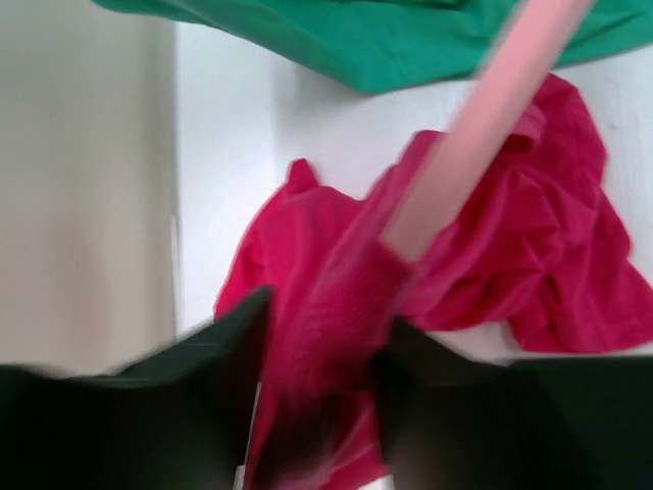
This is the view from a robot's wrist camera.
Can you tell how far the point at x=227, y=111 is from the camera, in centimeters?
47.0
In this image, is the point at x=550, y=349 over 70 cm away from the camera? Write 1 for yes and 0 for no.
0
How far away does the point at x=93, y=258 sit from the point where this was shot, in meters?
0.448
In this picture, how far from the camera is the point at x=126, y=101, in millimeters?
493
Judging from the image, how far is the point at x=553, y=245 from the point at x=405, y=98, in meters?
0.185
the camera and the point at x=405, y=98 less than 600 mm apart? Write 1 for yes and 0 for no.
1
